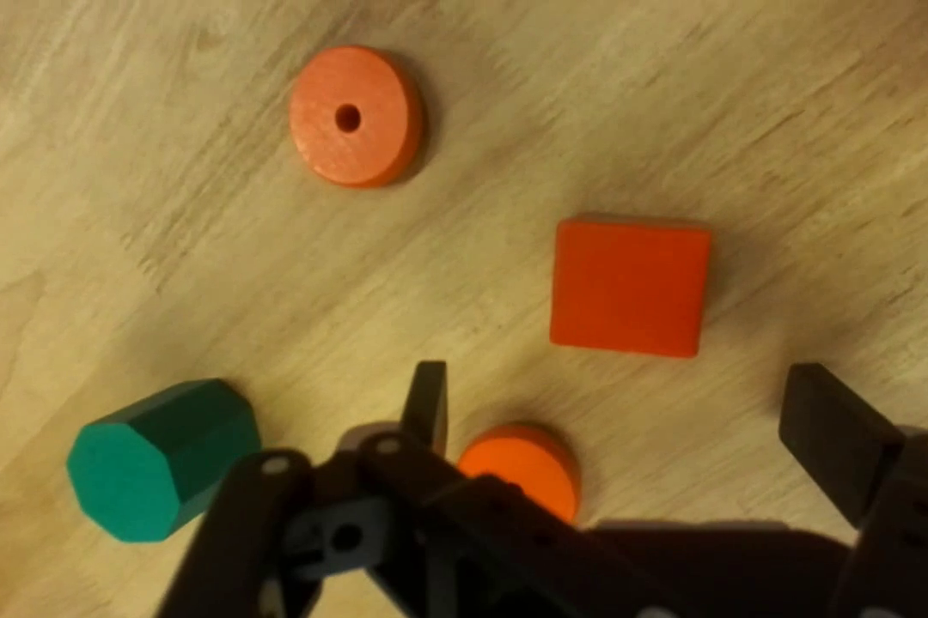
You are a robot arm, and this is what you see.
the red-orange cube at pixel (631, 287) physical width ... 1.3 inches.
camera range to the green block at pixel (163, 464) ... 6.8 inches.
